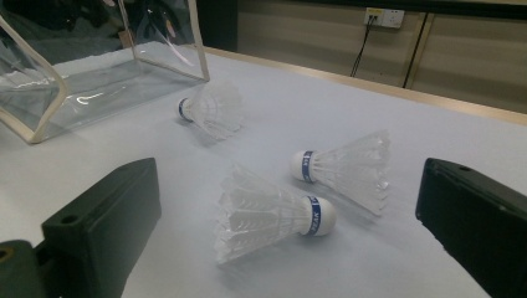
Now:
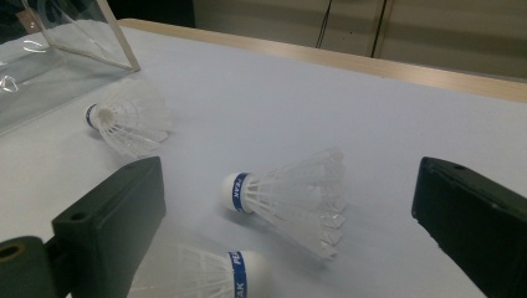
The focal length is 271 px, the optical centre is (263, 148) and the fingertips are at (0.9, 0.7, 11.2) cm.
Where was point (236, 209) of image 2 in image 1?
[304, 177]
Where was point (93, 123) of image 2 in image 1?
[184, 111]
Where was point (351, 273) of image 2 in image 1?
[394, 229]
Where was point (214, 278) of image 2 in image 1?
[298, 214]
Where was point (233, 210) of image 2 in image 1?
[299, 179]
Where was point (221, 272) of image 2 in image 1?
[303, 210]
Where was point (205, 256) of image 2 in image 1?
[293, 196]
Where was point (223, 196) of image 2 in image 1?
[292, 167]
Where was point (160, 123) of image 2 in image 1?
[235, 117]
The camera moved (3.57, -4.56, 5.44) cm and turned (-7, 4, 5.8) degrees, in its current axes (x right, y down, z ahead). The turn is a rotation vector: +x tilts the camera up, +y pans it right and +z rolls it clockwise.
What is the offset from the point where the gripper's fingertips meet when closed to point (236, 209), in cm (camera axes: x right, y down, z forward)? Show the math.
In image 1: (304, 177)
Lens distortion: small
Corrected for the turn = (304, 177) rotated by (7, -4, -5.8) degrees = (286, 140)
Shift in y = 140 - 209 = -69 px
Pixels from centre = 140 - 148 = -8 px
Depth = (focal length * move down - pixels from centre * move ahead) / shift = (271 * (-4.56) - (-8) * 5.44) / (-69) = (-1235.76 - (-43.52)) / (-69) = -1192.24 / (-69) = 17.3 cm
Right of the camera = (x - centre x) * depth / focal length = (236 - 263) * 17.3 / 271 = -1.7 cm
Down from the camera = (y - centre y) * depth / focal length = (209 - 148) * 17.3 / 271 = 3.9 cm
Offset = (right, down, depth) - fingertips = (-1.7, 3.9, 17.3) - (0.9, 0.7, 11.2) = (-2.6, 3.2, 6.1) cm
Between the fingers? no
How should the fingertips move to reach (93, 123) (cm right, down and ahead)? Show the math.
In image 1: (184, 111)
Lens distortion: small
Corrected for the turn = (184, 111) rotated by (7, -4, -5.8) degrees = (156, 85)
Shift in x = 156 - 93 = 63 px
Pixels from centre = 156 - 263 = -107 px
Depth = (focal length * move right - pixels from centre * move ahead) / shift = (271 * 3.57 - (-107) * 5.44) / 63 = (967.47 - (-582.08)) / 63 = 1549.55 / 63 = 24.6 cm
Right of the camera = (x - centre x) * depth / focal length = (93 - 263) * 24.6 / 271 = -15.4 cm
Down from the camera = (y - centre y) * depth / focal length = (123 - 148) * 24.6 / 271 = -2.3 cm
Offset = (right, down, depth) - fingertips = (-15.4, -2.3, 24.6) - (0.9, 0.7, 11.2) = (-16.3, -3.0, 13.4) cm
Between the fingers? no
